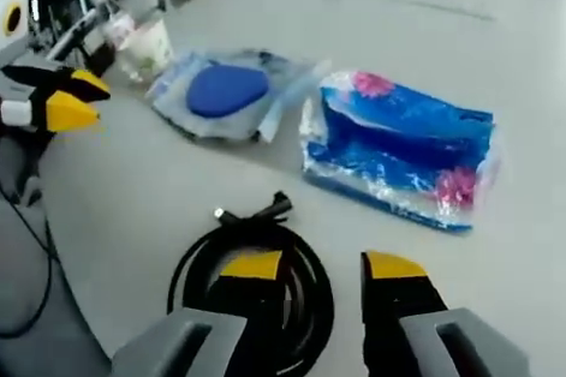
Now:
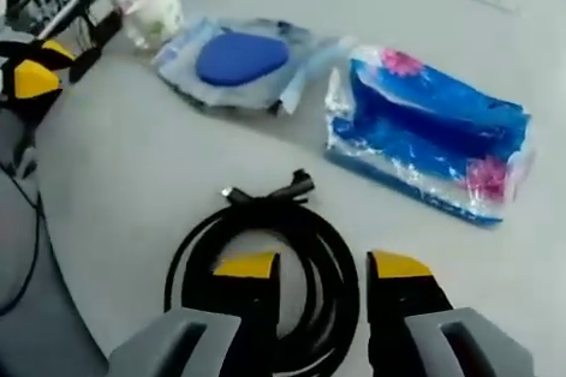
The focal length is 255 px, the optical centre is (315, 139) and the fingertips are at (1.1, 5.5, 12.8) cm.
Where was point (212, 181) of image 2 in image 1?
[204, 205]
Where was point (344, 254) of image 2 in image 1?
[319, 268]
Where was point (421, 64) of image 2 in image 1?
[392, 84]
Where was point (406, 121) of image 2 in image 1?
[376, 142]
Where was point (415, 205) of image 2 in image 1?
[386, 218]
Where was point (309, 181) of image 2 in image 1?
[287, 202]
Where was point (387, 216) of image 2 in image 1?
[360, 230]
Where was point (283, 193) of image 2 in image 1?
[265, 213]
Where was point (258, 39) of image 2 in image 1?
[242, 70]
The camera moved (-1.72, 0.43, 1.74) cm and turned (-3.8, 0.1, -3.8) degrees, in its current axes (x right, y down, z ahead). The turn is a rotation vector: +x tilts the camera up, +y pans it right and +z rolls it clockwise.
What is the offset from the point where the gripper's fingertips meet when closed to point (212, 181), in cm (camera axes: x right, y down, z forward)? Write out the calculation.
Match in image 1: (204, 205)
Lens distortion: too large to triangulate
Depth ≈ 16.8 cm
Right of the camera ≈ -7.3 cm
Down from the camera ≈ 3.0 cm
Offset = (right, down, depth) − fingertips = (-7.3, 3.0, 16.8) − (1.1, 5.5, 12.8) = (-8.4, -2.5, 4.0) cm
Between the fingers? no
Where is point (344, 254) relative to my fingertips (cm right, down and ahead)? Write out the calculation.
Match in image 1: (319, 268)
Lens distortion: too large to triangulate
Depth ≈ 12.0 cm
Right of the camera ≈ 1.5 cm
Down from the camera ≈ 5.9 cm
Offset = (right, down, depth) − fingertips = (1.5, 5.9, 12.0) − (1.1, 5.5, 12.8) = (0.4, 0.4, -0.8) cm
Between the fingers? yes
